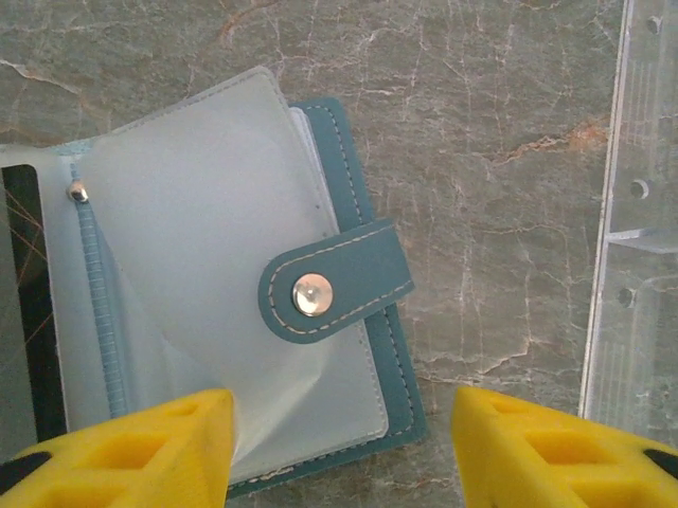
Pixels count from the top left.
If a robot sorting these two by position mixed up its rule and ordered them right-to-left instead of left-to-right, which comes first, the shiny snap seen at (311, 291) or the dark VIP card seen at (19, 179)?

The shiny snap.

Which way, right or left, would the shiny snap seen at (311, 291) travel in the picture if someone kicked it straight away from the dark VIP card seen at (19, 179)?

Right.

